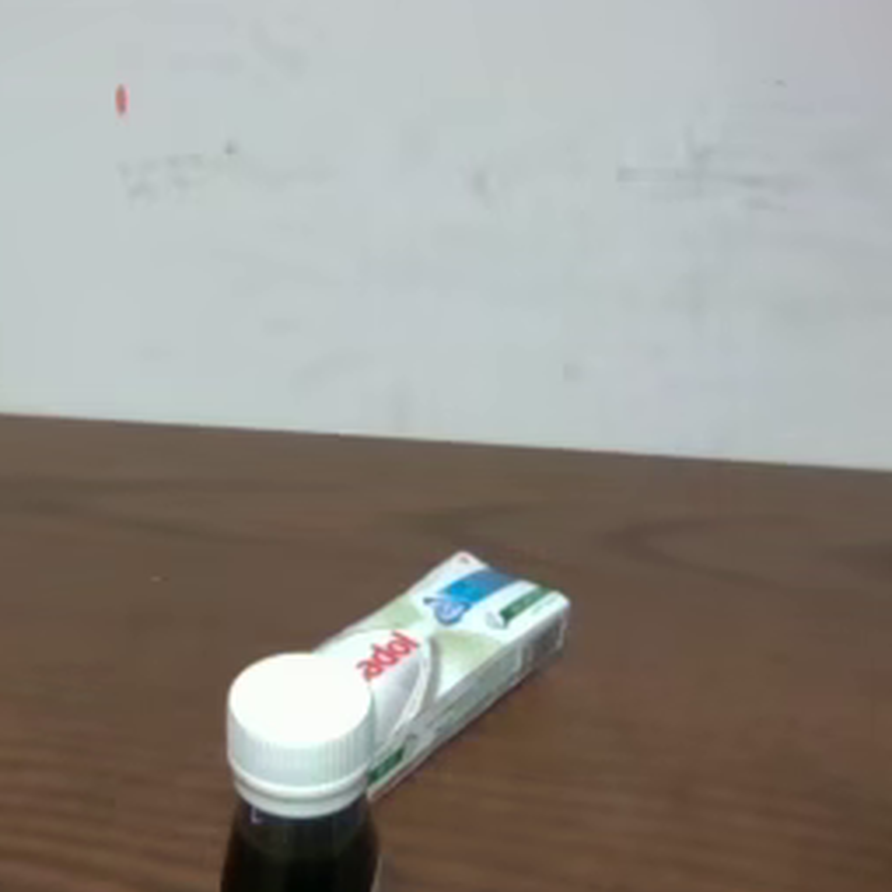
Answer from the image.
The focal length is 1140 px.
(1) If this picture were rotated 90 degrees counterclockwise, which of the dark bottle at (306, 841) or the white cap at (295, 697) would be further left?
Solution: The white cap.
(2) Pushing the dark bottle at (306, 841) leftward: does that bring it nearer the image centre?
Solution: No.
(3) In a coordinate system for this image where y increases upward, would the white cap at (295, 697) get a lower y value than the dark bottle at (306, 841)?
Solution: No.
